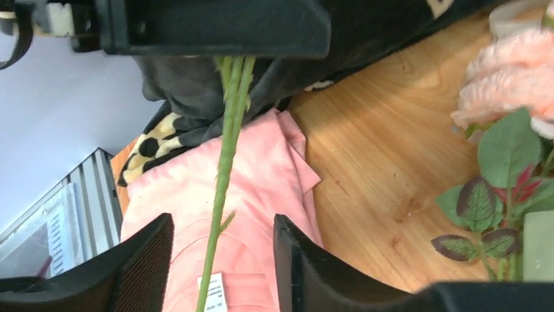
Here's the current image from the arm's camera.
Operator: Estimate the distance between the camera and the pink cloth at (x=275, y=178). I need it in centimeters. Reply in plain English.
Robot: The distance from the camera to the pink cloth comes out to 34.1 centimeters.
Operator: To grab the black blanket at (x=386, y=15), do I steer left or right? Reply in plain English.
Robot: Measured against the claw, the black blanket lies right.
Operator: Exercise: find the lateral displacement from the fingertips to the paper at (x=215, y=306). I need it in centimeters. Reply in plain English.
Robot: Measured sideways from the fingers, the position of the paper at (x=215, y=306) is 1.4 centimeters to the left.
Operator: Does the pink cloth lie left or right of the jaws? Reply in plain English.
Robot: To line up with the pink cloth, the gripper must shift right.
